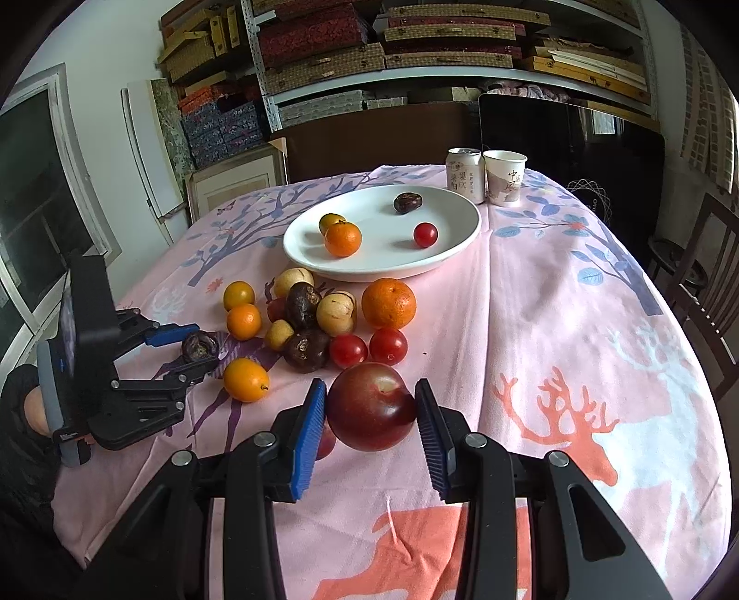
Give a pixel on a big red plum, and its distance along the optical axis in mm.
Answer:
[370, 406], 106 mm

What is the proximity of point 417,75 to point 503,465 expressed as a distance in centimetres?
128.7

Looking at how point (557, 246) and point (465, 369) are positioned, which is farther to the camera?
point (557, 246)

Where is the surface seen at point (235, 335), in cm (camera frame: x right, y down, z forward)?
(-13.5, 2.0, 25.9)

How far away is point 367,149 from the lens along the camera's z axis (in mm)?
1075

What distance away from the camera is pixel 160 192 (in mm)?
1106

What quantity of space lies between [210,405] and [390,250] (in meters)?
0.262

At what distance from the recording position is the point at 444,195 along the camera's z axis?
1.289ft

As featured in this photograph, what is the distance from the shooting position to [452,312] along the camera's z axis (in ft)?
0.835

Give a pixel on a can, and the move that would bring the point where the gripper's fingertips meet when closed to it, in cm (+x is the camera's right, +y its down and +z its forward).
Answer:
[464,174], offset (14.2, -25.4, 25.6)

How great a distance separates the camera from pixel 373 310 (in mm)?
234

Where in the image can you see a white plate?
[457,244]

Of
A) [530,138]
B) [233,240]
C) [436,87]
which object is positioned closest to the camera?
[233,240]

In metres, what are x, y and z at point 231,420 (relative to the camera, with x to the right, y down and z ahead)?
(-0.117, 0.088, 0.205)

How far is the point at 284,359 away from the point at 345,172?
112.8 cm

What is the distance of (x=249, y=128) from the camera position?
112.6 centimetres

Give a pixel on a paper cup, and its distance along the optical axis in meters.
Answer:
[504,177], 0.364 meters

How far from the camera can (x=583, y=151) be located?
777 millimetres

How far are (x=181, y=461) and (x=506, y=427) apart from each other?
18.1cm

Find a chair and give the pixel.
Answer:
(695, 240)

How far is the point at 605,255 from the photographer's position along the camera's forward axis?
259 mm

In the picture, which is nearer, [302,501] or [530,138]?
[302,501]
